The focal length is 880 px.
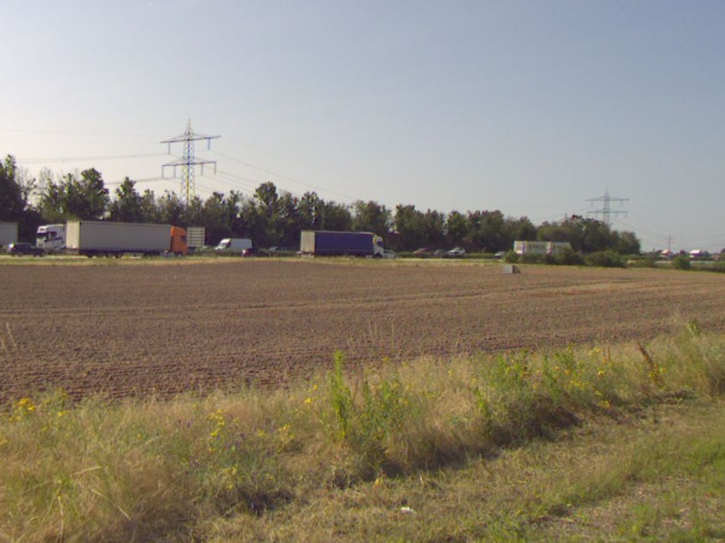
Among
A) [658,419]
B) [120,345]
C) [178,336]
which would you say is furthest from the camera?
[178,336]

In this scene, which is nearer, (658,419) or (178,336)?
(658,419)

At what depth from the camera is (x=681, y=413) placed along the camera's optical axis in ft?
32.3

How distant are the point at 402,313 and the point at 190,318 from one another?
357 inches

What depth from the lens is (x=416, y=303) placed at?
39.6 meters

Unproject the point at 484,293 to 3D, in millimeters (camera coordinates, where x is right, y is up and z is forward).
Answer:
(5888, -1064, 47241)

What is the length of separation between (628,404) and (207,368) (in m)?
7.09

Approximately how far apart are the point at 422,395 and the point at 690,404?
3.16 metres

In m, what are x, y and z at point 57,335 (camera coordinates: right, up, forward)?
(-6.85, -1.44, 19.10)

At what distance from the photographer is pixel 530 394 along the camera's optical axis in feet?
28.9

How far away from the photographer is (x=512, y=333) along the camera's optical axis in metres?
26.6

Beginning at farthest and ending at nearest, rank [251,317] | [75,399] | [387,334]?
[251,317] > [387,334] > [75,399]

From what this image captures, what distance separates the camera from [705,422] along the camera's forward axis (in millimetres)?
9324

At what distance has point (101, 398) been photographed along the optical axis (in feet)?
35.1

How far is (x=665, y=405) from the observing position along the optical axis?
10.3 metres

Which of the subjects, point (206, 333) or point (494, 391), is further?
point (206, 333)

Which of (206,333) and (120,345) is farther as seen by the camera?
(206,333)

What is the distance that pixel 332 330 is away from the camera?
960 inches

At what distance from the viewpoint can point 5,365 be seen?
13.1 m

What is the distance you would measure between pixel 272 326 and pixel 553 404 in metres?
16.5

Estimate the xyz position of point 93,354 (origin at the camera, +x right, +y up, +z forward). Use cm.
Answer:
(-488, -148, 1560)

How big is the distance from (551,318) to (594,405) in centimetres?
2359

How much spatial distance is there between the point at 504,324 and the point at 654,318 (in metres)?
7.60
